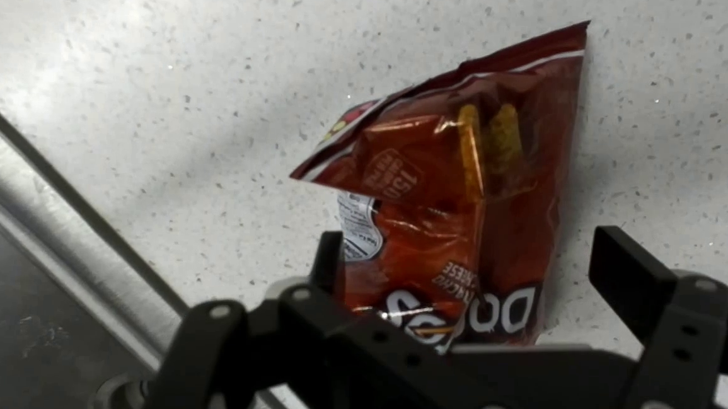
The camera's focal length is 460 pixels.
Query: i need the depth for the surface at 504,151
Result: Around 6.4 inches
Query: i need the depth for the surface at 104,78
Result: Around 8.0 inches
Query: i need the depth for the surface at 408,225
Result: Around 7.4 inches
Query: i need the depth for the surface at 237,67
Result: Around 7.8 inches
Query: i need the depth for the surface at 333,140
Result: Around 6.3 inches
